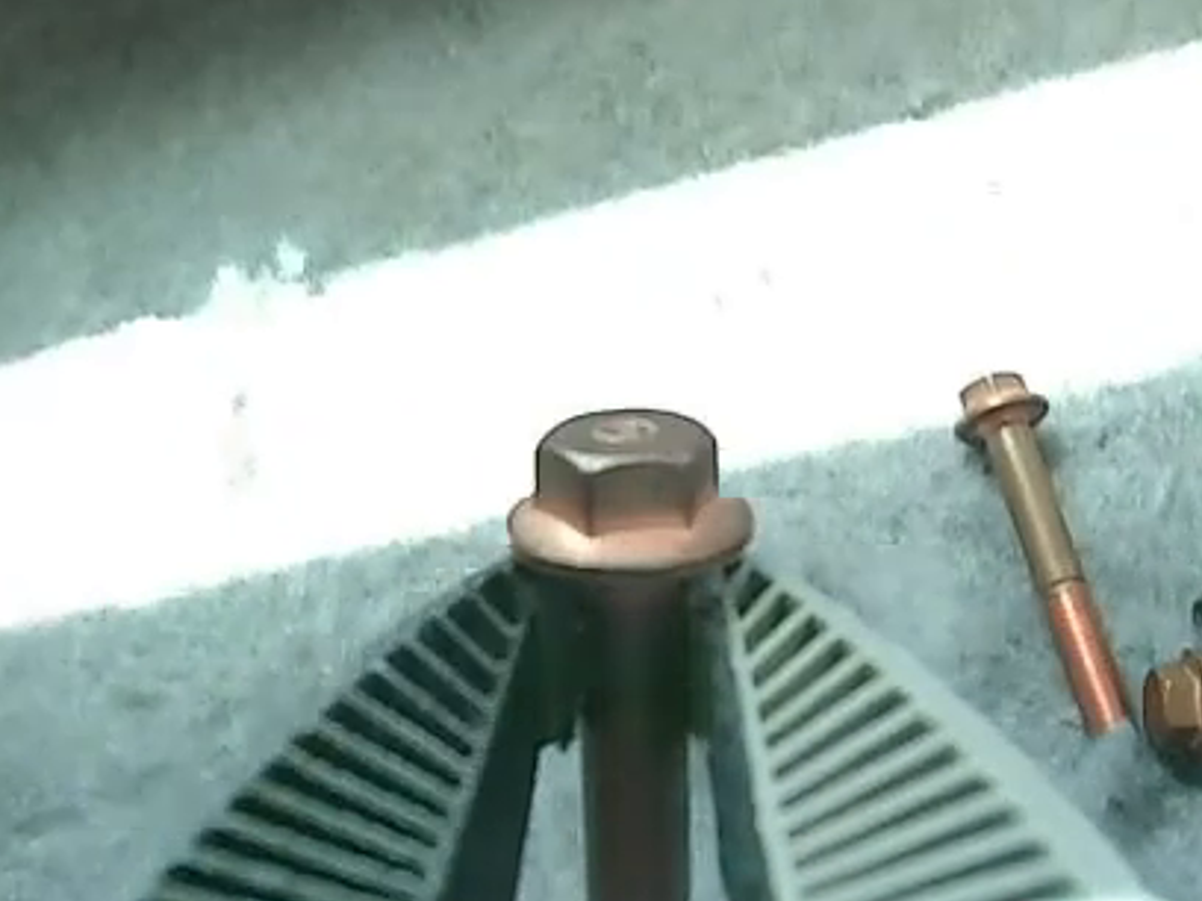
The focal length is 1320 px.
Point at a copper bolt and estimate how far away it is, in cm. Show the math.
Position in the image: (1003, 416)
Edges: (984, 377), (1127, 707)
Apparent size = sqrt((1127 - 984)**2 + (707 - 377)**2) = 360 px
Real size ~ 7.0 cm
Distance from the camera = focal length * real size / apparent size = 1320 * 7.0 / 360 = 25.7 cm
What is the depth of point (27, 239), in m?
0.36
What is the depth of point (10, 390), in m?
0.33
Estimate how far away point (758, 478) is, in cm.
29.1
